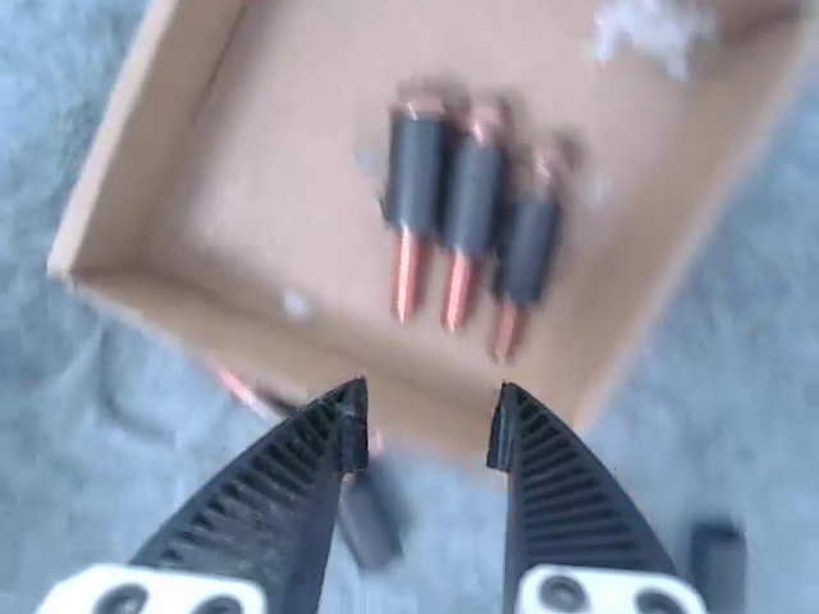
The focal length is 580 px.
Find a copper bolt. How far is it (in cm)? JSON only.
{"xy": [509, 325], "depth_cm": 20.3}
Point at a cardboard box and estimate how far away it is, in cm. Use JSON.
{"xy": [223, 201], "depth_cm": 19.5}
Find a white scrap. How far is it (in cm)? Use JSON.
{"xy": [660, 28], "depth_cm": 18.1}
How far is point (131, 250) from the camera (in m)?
0.185
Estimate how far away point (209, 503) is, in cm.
8.9
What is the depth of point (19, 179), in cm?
19.4
